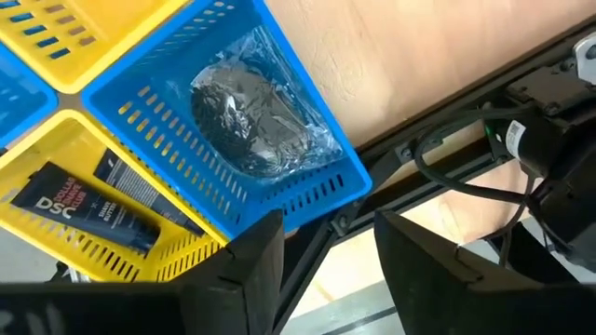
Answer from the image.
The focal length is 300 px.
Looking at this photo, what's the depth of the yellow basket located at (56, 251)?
In camera coordinates, the yellow basket located at (56, 251) has a depth of 22.5 centimeters.
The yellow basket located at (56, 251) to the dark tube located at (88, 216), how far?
From the yellow basket located at (56, 251) to the dark tube located at (88, 216) it is 3.2 centimeters.
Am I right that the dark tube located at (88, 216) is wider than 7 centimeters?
no
